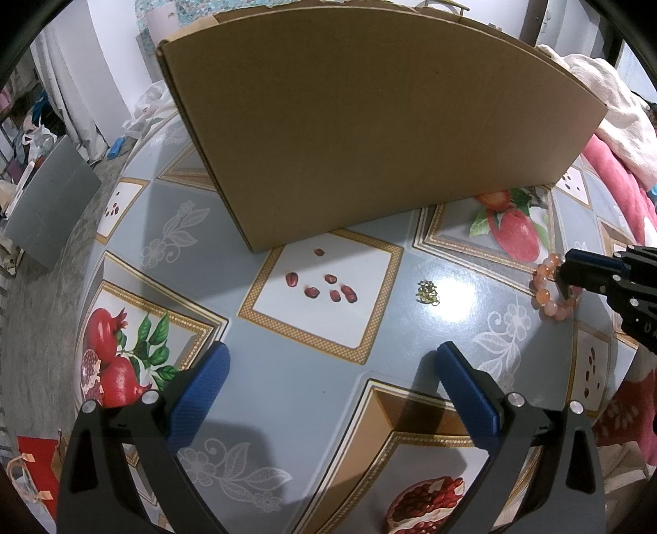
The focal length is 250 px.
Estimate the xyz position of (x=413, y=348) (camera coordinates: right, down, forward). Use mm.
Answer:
(40, 34, 113)

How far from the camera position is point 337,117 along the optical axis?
72 mm

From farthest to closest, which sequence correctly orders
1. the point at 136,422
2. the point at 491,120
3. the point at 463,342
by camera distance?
the point at 463,342 > the point at 491,120 > the point at 136,422

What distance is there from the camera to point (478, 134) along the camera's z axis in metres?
0.092

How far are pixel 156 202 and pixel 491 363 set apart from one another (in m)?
0.245

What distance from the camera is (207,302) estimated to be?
0.124 meters

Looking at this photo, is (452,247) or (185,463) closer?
(185,463)

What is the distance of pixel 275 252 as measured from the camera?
13.5 centimetres

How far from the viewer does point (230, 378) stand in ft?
0.355

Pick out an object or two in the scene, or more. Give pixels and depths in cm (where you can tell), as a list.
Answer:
- open cardboard box (370, 123): 7.8 cm
- round table (288, 411): 10.2 cm
- grey box (45, 210)

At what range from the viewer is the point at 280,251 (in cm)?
13.5

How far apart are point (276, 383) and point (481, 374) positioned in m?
0.087

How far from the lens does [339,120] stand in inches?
2.91

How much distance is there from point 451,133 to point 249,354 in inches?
5.45

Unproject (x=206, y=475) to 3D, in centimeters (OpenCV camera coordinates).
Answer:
(-6.1, 9.9, 8.6)

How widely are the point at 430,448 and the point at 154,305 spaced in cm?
16.7

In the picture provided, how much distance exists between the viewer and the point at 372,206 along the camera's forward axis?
0.126 m

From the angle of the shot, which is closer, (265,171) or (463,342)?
(265,171)
